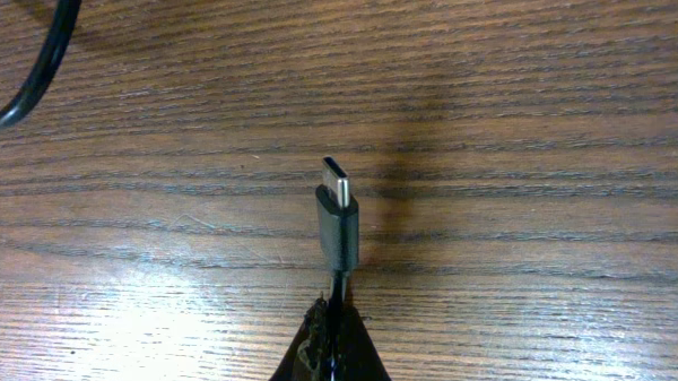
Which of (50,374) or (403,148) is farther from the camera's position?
(50,374)

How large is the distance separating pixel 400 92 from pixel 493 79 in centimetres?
2.0

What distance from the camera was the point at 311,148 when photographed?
0.090 m

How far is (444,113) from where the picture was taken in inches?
3.22

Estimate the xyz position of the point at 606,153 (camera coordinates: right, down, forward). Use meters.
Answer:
(0.057, -0.008, 0.077)

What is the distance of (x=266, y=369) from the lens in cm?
10.7

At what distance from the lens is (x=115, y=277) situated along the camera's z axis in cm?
11.2

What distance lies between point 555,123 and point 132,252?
11.6cm

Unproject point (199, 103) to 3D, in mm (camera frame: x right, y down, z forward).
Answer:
(-36, -22, 94)

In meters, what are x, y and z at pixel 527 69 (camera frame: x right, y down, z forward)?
(0.040, -0.025, 0.077)

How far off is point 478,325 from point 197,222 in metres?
0.079

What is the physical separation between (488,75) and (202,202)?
0.254ft

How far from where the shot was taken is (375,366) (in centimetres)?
6.3

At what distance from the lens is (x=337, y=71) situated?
0.085 metres

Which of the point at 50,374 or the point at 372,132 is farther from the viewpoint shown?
the point at 50,374

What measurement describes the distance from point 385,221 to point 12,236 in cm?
12.0

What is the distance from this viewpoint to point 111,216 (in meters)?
0.107

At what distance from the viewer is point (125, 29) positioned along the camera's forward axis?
0.094m

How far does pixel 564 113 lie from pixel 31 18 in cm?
13.6

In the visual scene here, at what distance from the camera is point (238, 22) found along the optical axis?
87 mm
